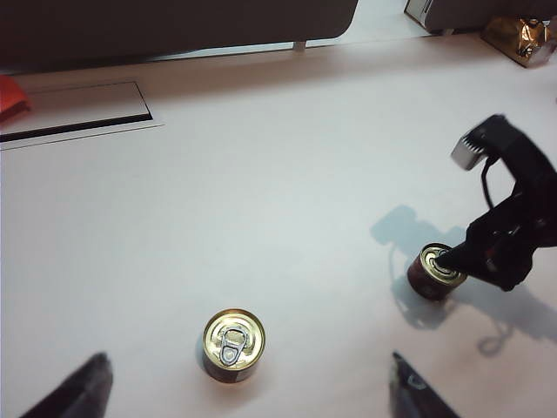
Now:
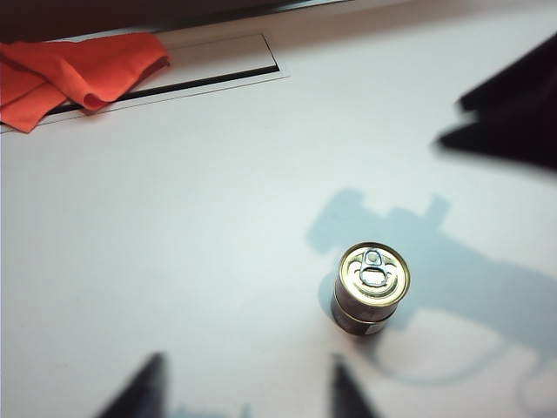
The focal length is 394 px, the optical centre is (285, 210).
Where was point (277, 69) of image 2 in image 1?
[150, 117]
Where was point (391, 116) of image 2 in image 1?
[261, 165]
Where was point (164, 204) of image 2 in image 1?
[16, 260]
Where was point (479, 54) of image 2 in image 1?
[336, 111]
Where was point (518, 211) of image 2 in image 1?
[369, 249]
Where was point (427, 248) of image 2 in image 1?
[294, 289]
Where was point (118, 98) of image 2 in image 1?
out of view
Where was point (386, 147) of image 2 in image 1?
[257, 194]
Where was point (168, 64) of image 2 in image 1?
[28, 109]
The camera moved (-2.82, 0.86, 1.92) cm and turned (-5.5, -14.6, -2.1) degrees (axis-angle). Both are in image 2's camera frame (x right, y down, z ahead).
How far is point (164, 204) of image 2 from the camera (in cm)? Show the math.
Match in image 1: (16, 260)
Lens distortion: small
Corrected for the turn = (16, 260) rotated by (5.5, 14.6, 2.1) degrees = (144, 211)
Disparity in x = 144 - 164 = -20 px
Pixels from centre = 144 - 285 = -141 px
Depth = (focal length · move right - pixels from centre · move ahead) / disparity = (394 · (-2.82) - (-141) · 1.92) / (-20) = (-1111.08 - (-270.72)) / (-20) = -840.36 / (-20) = 42.0 cm
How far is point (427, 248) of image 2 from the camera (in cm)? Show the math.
Match in image 1: (294, 289)
Lens distortion: small
Corrected for the turn = (294, 289) rotated by (5.5, 14.6, 2.1) degrees = (394, 255)
Disparity in x = 394 - 427 = -33 px
Pixels from centre = 394 - 285 = 109 px
Depth = (focal length · move right - pixels from centre · move ahead) / disparity = (394 · (-2.82) - 109 · 1.92) / (-33) = (-1111.08 - 209.28) / (-33) = -1320.36 / (-33) = 40.0 cm
